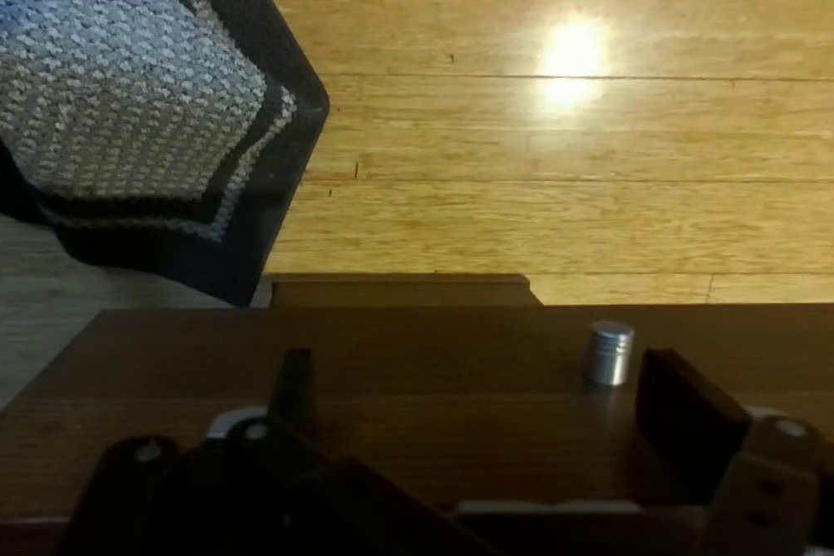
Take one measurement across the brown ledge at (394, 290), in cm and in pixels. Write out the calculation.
True size ≈ 35.2 cm
Edge pixels: (272, 291), (530, 289)
Apparent size = √((530 - 272)² + (291 - 289)²) = 258 px
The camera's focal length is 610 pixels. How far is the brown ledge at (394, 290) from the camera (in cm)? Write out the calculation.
Depth = focal length · true size / apparent size = 610 · 35.2 / 258 = 83.2 cm
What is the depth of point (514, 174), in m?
0.832
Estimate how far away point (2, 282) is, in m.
0.890
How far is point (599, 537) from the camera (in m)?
0.090
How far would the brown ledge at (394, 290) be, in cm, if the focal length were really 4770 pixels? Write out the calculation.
Depth = focal length · true size / apparent size = 4770 · 35.2 / 258 = 650.8 cm
